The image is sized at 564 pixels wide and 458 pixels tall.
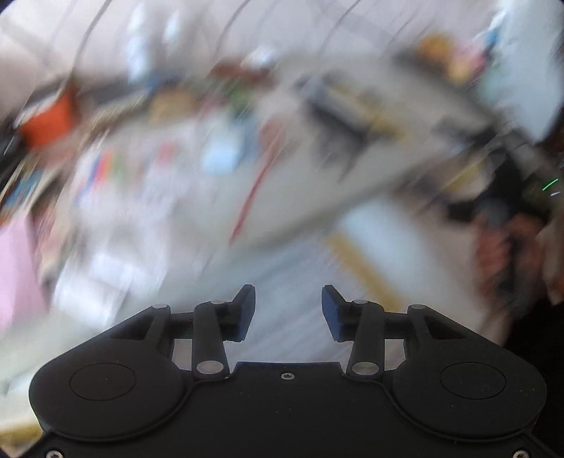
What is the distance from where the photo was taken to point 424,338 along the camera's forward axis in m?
0.071

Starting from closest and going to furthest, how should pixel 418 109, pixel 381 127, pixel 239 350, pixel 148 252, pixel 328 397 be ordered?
pixel 328 397, pixel 148 252, pixel 239 350, pixel 381 127, pixel 418 109

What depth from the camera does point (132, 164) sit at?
22.0 centimetres

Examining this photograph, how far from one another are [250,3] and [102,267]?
1.625ft

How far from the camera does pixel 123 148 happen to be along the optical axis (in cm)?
23.4

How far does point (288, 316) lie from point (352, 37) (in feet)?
2.208

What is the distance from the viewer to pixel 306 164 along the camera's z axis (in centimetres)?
25.9

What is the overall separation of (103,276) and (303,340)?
224mm

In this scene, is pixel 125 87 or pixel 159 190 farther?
pixel 125 87

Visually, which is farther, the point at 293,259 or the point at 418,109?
the point at 418,109

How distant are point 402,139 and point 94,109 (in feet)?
1.408

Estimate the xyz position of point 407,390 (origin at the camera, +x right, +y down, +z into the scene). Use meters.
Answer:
(0.028, 0.039, 0.049)

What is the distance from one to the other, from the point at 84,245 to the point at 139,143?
0.441 ft

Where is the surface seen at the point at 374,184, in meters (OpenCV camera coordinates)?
(0.089, -0.044, 0.262)

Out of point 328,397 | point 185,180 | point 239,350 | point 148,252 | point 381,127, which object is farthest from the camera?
point 381,127

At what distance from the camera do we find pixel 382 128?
0.337 metres

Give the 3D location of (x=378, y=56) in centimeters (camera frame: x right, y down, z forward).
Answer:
(26.7, -51.6, 64.5)

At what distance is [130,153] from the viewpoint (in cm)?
23.0

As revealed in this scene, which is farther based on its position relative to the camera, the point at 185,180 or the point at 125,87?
the point at 125,87

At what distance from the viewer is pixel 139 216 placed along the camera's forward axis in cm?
18.5

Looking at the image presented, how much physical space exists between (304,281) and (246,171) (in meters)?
0.166

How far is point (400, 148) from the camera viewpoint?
1.051 feet

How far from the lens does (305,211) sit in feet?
0.728
